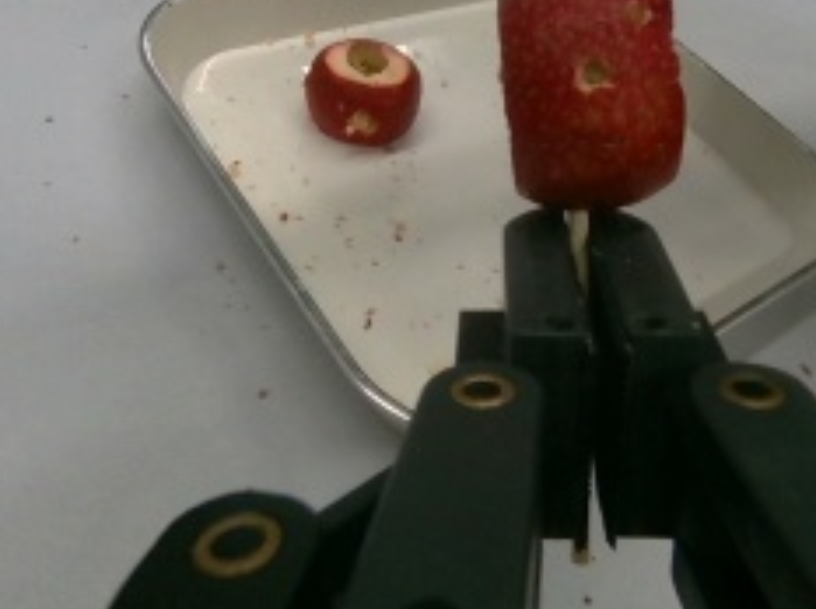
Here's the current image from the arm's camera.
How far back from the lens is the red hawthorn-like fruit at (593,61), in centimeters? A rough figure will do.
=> about 8 centimeters
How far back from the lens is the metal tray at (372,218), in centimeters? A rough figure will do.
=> about 18 centimeters
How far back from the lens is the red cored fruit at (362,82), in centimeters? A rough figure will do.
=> about 19 centimeters
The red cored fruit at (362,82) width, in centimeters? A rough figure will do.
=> about 3 centimeters
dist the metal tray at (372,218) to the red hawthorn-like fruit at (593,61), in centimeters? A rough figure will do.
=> about 11 centimeters
